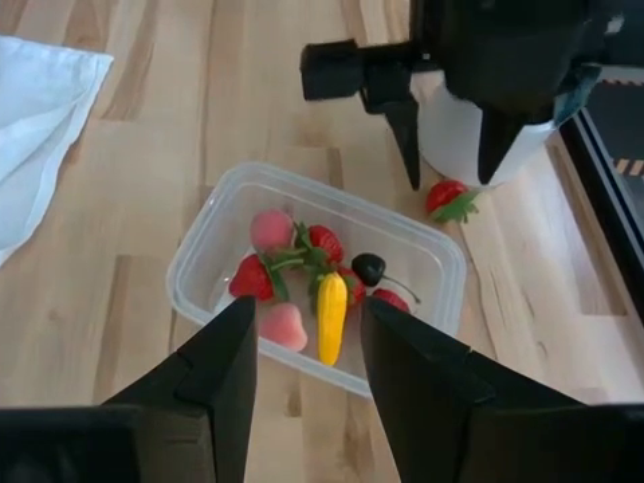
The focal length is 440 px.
1. Does the TCP fall short of the white pot at <448, 116> after 20 in along its heading? Answer yes or no.
No
2. how far till the fingertips are even with the strawberry at <448, 196>
Around 9.6 in
3. vertical offset of the white pot at <448, 116> from the tool axis in the tool frame?
Up 1.0 in
4. the produce at <282, 329> relative to the jaws, all three axes please
Left 0.3 in, then down 3.9 in, then forward 6.0 in
